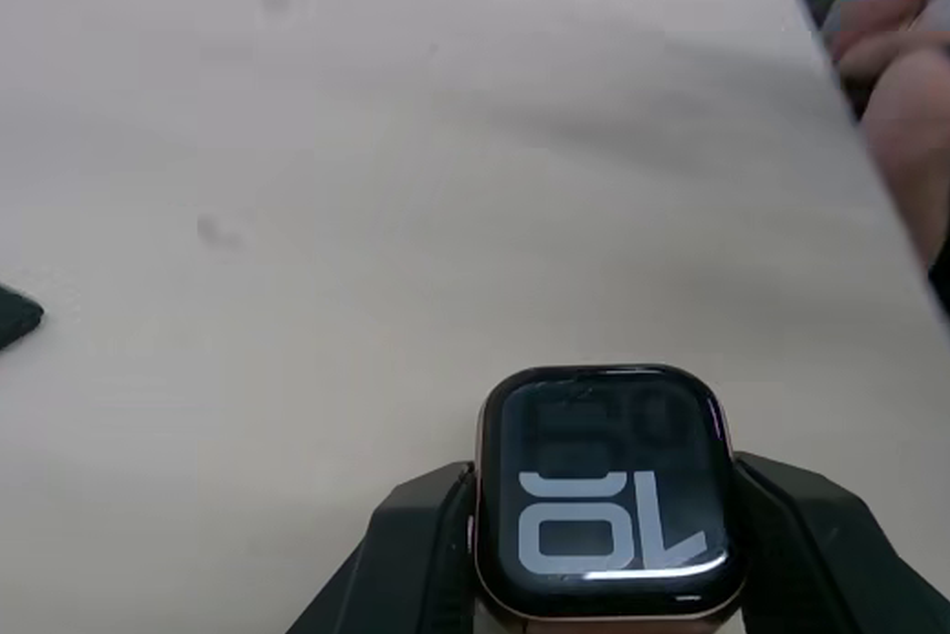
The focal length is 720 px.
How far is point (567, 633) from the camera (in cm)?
8.6
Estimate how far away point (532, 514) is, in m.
0.090
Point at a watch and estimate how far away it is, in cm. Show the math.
Position in the image: (607, 539)
Edge pixels: (490, 607), (735, 607)
Size in the image = 735 - 490 = 245 px
Actual size ≈ 2.9 cm
Distance = focal length × actual size / size in the image = 720 × 2.9 / 245 = 8.5 cm
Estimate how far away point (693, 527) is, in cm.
8.8
